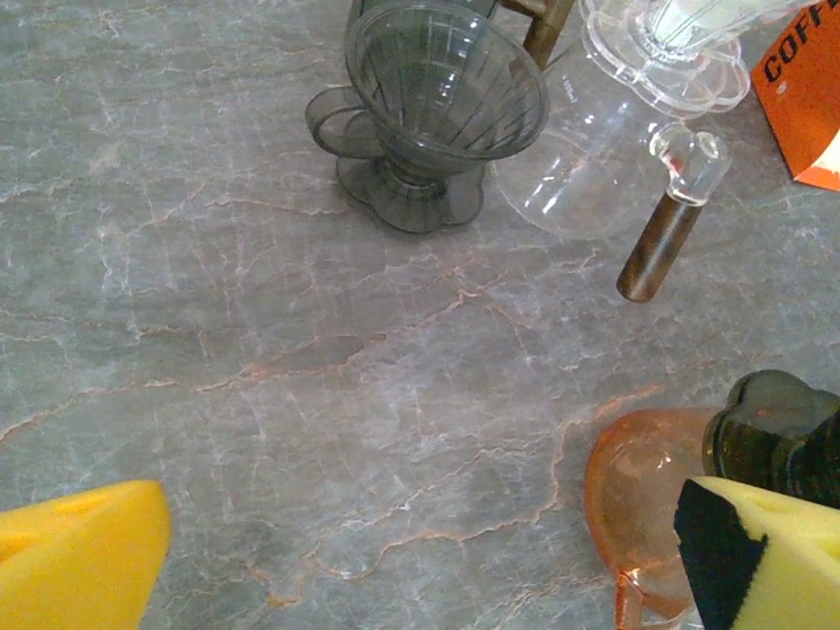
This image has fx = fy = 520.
For the brown wooden handle @ <658, 250> to get to the smoky grey dripper @ <440, 92>, it must be dragged across the image to the left.
In image terms, the vertical direction the brown wooden handle @ <658, 250> must move to reach the smoky grey dripper @ <440, 92> is up.
